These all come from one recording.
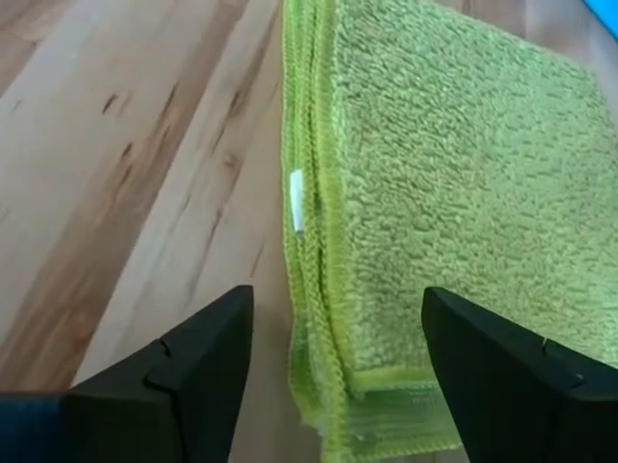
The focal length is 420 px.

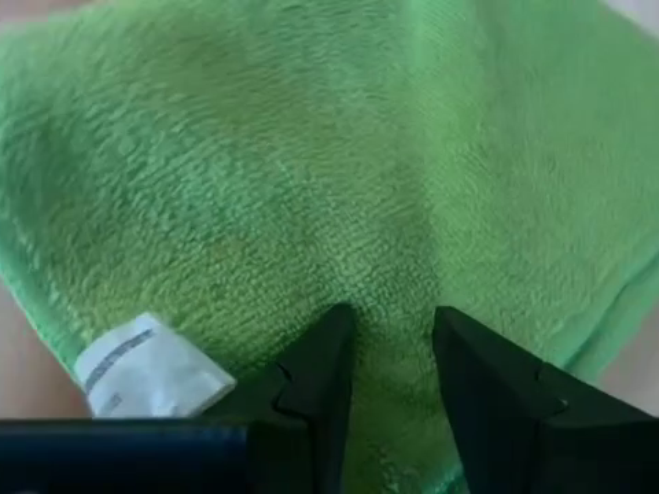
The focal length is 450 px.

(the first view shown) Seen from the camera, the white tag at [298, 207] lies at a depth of 12.2 centimetres.
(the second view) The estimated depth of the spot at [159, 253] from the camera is 10.7 centimetres.
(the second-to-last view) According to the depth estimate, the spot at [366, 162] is 13.1 centimetres from the camera.
